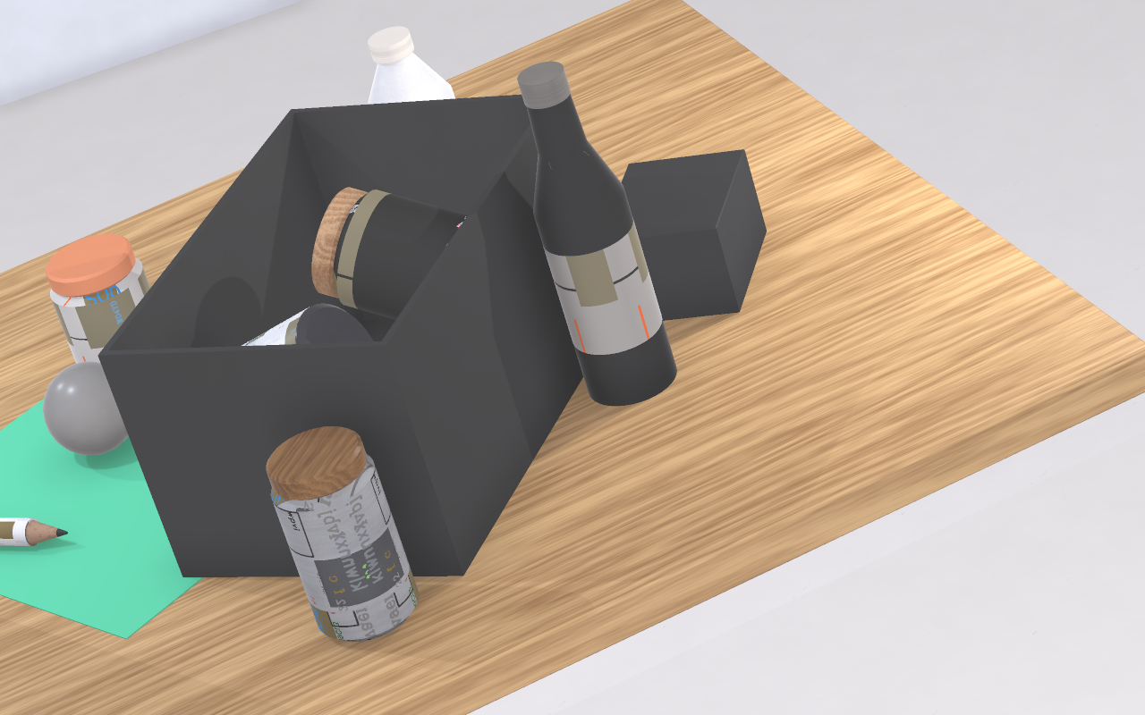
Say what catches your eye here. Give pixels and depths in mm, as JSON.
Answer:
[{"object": "box", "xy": [697, 230], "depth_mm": 2464}, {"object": "jar", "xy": [378, 248], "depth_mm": 2390}]

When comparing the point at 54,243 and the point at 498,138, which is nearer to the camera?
the point at 498,138

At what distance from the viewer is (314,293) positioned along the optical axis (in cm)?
254.7

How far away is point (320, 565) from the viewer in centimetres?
224.2

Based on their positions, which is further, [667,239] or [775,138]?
[775,138]

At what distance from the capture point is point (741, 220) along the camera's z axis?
2517mm

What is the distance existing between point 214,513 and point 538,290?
254 mm

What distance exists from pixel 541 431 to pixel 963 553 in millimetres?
1320

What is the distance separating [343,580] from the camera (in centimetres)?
224.5

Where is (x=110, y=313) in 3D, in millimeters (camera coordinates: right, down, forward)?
(-317, -30, 2579)

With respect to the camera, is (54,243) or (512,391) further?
(54,243)

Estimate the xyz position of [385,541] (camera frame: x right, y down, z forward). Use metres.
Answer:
(-0.112, 0.110, 2.250)

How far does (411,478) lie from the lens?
2.275 metres

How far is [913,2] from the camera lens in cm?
471.5

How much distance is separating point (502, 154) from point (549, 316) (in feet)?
0.420

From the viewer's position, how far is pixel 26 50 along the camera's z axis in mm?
5155

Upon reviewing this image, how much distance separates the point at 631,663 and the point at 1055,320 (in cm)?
133.4

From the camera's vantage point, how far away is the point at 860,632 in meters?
3.596
